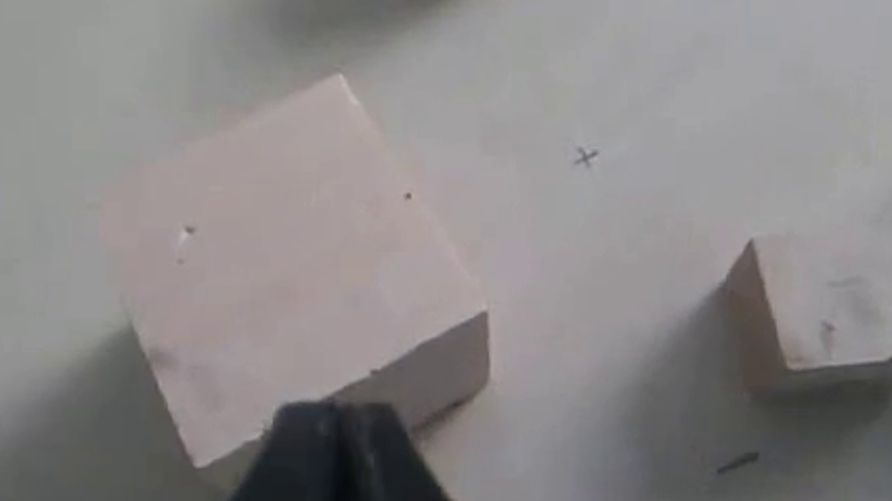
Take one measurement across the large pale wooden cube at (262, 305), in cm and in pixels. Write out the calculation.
Actual size ≈ 8.1 cm
Opposite edges: (147, 360), (440, 223)
Size in pixels = √((440 - 147)² + (360 - 223)²) = 323 px
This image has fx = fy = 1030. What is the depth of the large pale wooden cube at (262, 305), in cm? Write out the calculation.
Distance from the camera = focal length · actual size / size in pixels = 1030 · 8.1 / 323 = 25.8 cm
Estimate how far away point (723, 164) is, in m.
0.343
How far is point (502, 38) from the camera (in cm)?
37.5
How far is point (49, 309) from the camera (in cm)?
35.5
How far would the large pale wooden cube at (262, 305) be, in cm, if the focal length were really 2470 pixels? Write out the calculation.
Distance from the camera = focal length · actual size / size in pixels = 2470 · 8.1 / 323 = 61.9 cm
